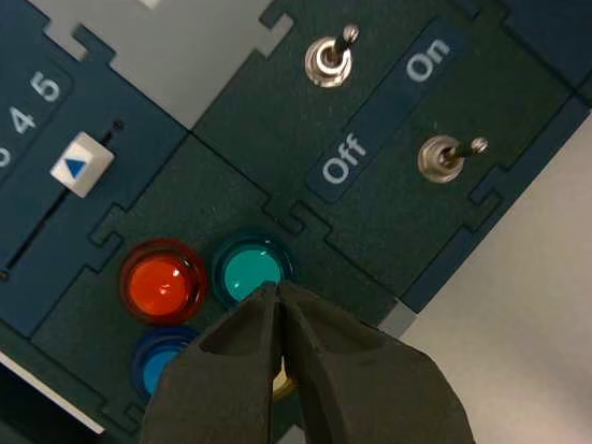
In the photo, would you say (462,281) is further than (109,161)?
Yes

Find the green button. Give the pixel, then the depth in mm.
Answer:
(250, 268), 165 mm

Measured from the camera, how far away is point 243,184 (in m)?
0.17

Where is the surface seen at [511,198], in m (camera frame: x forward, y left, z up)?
(0.182, -0.080, 0.009)

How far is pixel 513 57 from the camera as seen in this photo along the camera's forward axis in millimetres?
176

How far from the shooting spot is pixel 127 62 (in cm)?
16.0

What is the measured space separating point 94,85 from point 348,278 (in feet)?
0.38

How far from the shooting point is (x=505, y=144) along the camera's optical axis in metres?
0.18

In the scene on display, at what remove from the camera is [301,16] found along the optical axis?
166 mm

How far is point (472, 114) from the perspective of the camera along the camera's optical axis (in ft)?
0.58

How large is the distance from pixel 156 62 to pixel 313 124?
2.37 inches

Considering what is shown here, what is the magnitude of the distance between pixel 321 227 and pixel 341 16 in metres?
0.08

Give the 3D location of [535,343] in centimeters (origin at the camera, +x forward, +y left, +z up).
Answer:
(28.4, -13.7, -7.0)

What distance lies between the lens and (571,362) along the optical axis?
0.29 m

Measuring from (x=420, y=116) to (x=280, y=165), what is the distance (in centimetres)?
5.4

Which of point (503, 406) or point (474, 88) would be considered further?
point (503, 406)

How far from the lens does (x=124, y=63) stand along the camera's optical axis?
0.524 feet

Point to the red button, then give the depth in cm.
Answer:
[162,282], 16.1 cm
